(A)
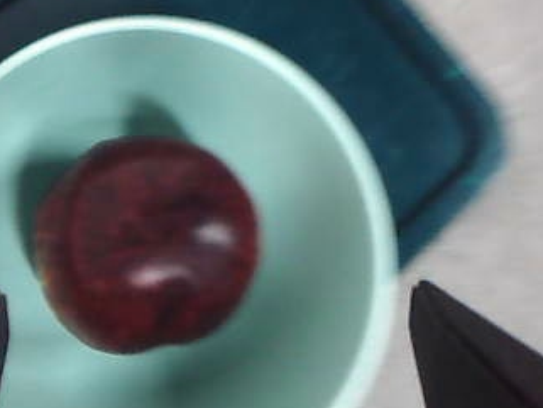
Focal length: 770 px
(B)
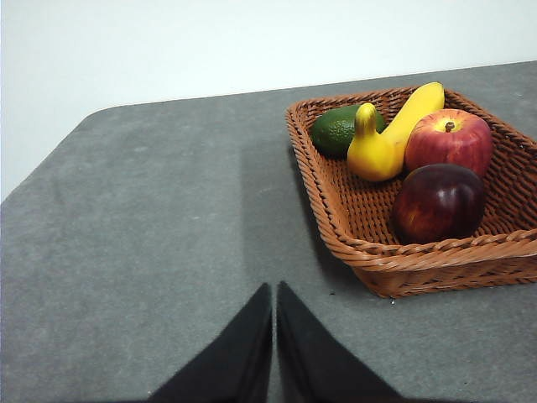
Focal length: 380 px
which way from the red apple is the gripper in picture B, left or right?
left

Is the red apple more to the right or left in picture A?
left

